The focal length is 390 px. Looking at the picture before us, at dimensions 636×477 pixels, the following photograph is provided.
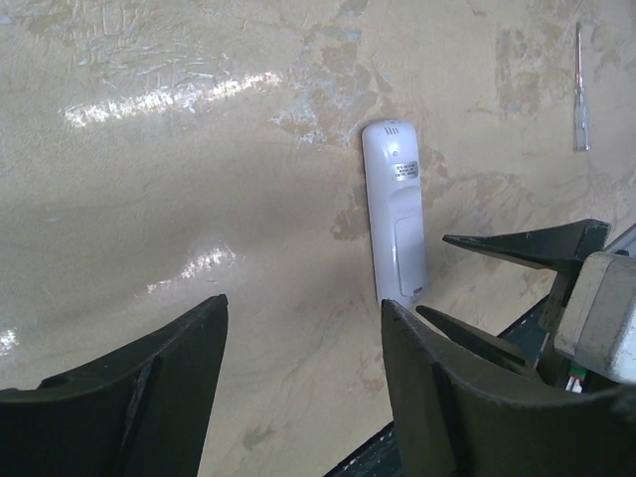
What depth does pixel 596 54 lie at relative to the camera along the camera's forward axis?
0.440m

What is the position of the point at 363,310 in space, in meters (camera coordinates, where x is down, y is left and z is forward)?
(0.054, -0.030, 0.302)

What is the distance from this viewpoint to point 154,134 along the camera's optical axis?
20.4cm

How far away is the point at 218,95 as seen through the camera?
0.716 feet

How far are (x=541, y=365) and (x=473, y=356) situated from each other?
15.1 centimetres

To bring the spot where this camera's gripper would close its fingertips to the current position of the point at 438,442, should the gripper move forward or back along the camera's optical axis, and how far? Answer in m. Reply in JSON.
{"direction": "back", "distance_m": 0.071}

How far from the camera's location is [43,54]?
174mm

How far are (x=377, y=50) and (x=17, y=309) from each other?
0.265m

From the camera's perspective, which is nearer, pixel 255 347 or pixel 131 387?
pixel 131 387

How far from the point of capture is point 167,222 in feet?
0.701

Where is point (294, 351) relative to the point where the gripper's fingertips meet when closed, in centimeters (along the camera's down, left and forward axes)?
(5.3, 1.3, 12.4)

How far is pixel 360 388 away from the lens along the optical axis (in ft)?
1.025

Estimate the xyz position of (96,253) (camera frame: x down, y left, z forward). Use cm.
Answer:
(0.6, 11.7, 19.7)

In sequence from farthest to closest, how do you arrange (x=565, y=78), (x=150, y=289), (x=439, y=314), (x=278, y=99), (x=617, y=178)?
1. (x=617, y=178)
2. (x=565, y=78)
3. (x=439, y=314)
4. (x=278, y=99)
5. (x=150, y=289)

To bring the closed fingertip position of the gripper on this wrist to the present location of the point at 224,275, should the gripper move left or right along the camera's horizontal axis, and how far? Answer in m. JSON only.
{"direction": "left", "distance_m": 0.053}

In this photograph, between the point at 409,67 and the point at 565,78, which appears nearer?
the point at 409,67

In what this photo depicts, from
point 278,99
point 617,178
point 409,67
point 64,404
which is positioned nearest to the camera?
point 64,404

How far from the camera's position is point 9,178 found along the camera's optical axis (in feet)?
0.569

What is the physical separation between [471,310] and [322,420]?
0.600ft

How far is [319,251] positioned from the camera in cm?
27.1

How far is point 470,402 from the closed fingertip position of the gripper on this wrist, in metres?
0.092

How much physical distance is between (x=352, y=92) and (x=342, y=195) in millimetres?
71

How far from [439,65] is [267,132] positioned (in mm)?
164

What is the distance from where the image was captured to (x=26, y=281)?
182mm

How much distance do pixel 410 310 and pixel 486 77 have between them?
0.711ft

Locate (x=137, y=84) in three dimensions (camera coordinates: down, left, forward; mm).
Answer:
(-80, 95, 196)

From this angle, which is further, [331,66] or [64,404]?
[331,66]
